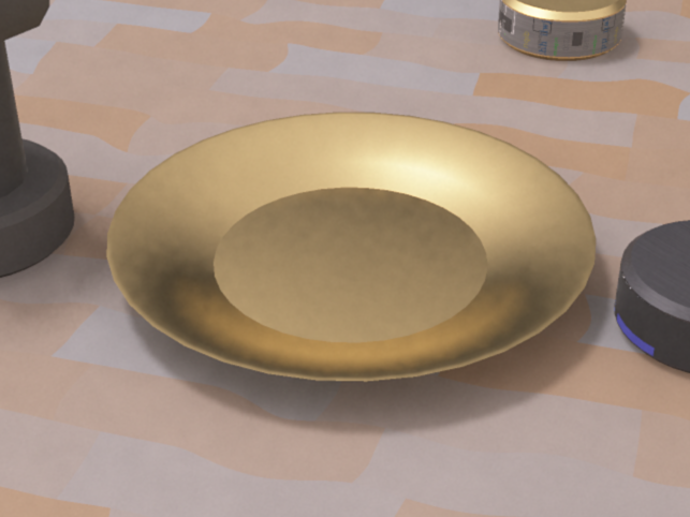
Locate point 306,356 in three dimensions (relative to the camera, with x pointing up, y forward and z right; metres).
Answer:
(-0.044, 0.549, -0.017)

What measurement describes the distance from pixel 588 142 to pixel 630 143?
25mm

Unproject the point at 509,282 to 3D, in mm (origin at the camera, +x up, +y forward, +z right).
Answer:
(-12, 601, 80)

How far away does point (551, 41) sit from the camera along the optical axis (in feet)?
2.673

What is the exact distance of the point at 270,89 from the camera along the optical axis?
79.4cm

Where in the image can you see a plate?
(351, 246)

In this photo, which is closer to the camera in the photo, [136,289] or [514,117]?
[136,289]

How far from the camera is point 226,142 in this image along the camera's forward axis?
0.691m

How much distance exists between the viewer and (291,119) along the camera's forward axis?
2.326 ft

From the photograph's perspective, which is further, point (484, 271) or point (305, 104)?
point (305, 104)

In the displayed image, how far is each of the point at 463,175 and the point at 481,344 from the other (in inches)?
6.26

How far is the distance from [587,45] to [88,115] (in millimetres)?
329

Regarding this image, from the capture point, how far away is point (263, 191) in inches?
26.63

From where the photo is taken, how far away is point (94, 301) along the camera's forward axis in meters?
0.604

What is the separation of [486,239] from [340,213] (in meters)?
0.081

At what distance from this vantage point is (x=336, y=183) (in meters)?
0.686

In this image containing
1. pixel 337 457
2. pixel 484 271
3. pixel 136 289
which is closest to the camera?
pixel 337 457

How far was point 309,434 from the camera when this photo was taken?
524 millimetres
